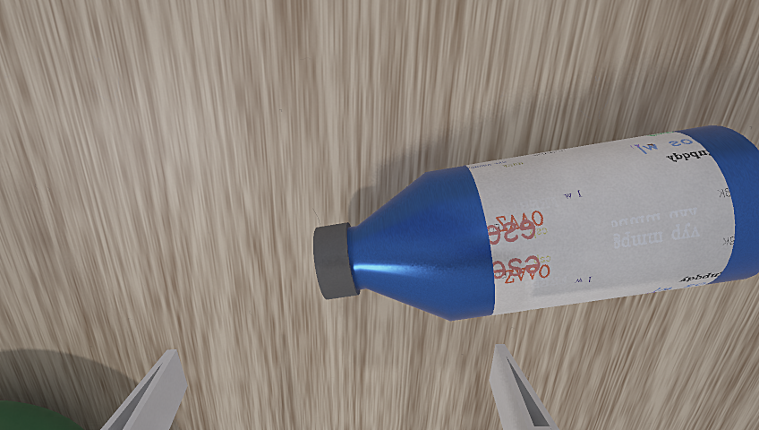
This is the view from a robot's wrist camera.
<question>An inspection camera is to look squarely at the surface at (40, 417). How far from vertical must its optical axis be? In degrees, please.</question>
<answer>53 deg</answer>
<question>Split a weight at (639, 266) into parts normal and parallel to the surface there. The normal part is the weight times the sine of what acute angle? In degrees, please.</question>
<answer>85 deg</answer>
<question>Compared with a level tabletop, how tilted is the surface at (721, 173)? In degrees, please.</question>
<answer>49 deg</answer>
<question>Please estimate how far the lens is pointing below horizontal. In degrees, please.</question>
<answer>65 deg</answer>
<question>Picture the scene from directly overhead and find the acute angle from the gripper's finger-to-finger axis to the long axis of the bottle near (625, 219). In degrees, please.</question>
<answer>9 deg</answer>
